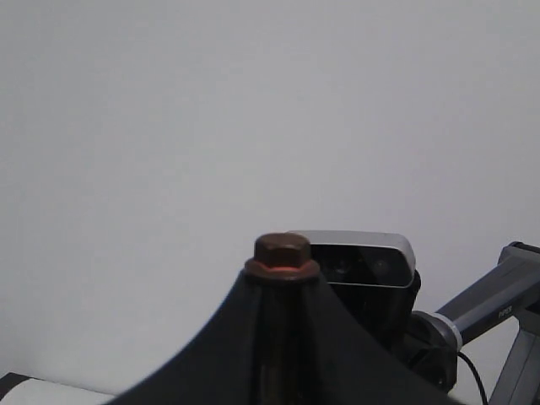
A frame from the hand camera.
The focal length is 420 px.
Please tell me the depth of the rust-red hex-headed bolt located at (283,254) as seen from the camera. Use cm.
It's roughly 10.7 cm from the lens.
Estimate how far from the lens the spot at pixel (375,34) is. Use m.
Around 0.572 m.
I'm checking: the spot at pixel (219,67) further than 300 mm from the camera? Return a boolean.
true
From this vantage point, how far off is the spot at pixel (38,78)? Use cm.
Depth: 62.7 cm.
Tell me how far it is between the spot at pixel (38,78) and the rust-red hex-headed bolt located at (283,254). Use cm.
Somewhere around 65.1 cm.
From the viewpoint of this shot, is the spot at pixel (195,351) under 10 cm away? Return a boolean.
true
